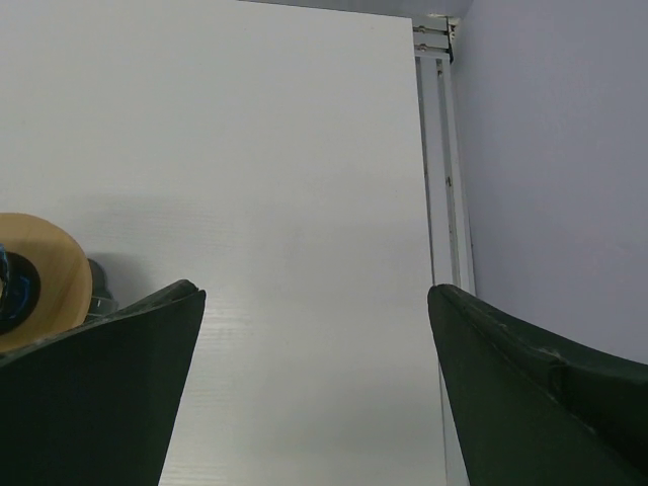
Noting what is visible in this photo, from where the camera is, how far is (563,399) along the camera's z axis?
0.068 m

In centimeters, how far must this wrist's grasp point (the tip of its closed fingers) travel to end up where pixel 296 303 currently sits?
24.5

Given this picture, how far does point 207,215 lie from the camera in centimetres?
40.4

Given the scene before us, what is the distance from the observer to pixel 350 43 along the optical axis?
1.608ft

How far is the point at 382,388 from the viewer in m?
0.377

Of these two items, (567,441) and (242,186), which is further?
(242,186)

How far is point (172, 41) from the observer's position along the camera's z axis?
1.503 feet

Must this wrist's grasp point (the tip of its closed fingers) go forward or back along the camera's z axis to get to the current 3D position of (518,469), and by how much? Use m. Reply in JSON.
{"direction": "back", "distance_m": 0.066}

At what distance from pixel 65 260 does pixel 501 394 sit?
0.982 ft

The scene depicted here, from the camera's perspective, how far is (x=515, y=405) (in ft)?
0.276

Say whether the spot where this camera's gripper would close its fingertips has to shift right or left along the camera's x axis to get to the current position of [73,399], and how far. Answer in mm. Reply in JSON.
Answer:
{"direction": "left", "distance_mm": 43}

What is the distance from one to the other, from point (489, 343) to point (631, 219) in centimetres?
25.1

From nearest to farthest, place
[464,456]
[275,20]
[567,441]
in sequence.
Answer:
[567,441] < [464,456] < [275,20]

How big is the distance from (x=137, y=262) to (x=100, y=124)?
0.160 m

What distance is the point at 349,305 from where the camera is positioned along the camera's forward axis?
396 mm

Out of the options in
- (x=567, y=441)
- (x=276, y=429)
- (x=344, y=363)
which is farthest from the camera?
(x=344, y=363)

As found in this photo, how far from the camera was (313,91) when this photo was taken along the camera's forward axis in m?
0.463

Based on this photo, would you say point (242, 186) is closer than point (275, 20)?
Yes

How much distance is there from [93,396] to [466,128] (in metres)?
0.506

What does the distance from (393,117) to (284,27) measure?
0.176 meters

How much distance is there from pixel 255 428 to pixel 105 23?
0.470 metres

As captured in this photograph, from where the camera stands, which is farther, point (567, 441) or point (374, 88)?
point (374, 88)

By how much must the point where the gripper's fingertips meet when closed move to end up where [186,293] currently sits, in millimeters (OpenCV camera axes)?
(-42, -1, -17)

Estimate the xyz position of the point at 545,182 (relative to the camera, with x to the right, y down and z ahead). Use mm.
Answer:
(205, -52, 361)

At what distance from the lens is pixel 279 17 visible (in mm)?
487

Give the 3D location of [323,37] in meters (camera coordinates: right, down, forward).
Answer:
(0.002, -0.249, 0.487)

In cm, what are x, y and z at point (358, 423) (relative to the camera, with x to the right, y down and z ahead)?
(3.5, 17.0, 36.5)
